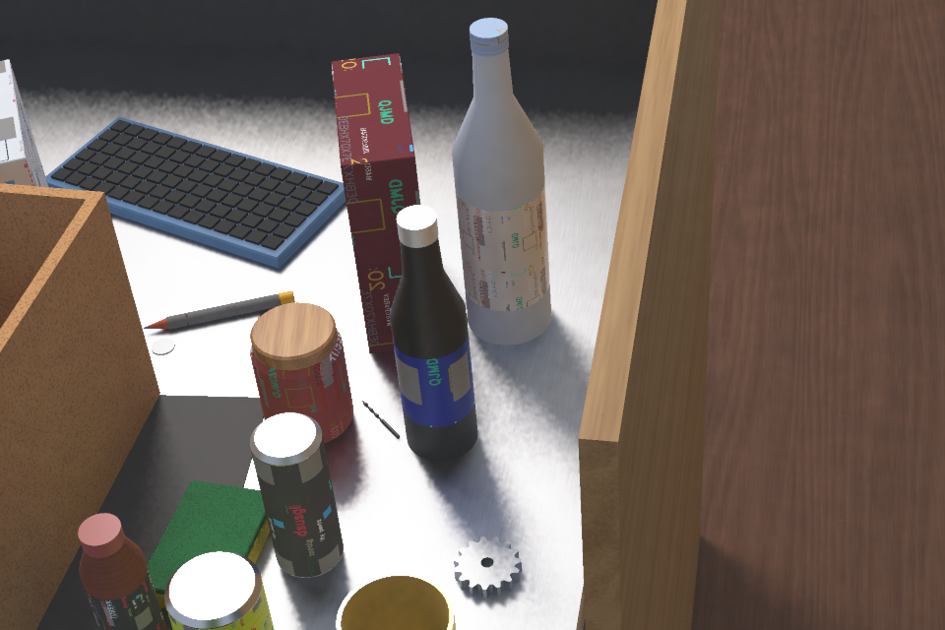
distance from camera to the keyboard located at (202, 190):
5.2 ft
the can located at (297, 494) distance to camera:
3.8 ft
spatial distance the spot at (154, 366) to the bottle located at (116, 577):
1.1 ft
estimated depth of the bottle located at (116, 577):
3.6 ft
depth of the coin located at (162, 346):
4.7 ft
how much farther the spot at (920, 612) is than the spot at (154, 366):
2.3 ft
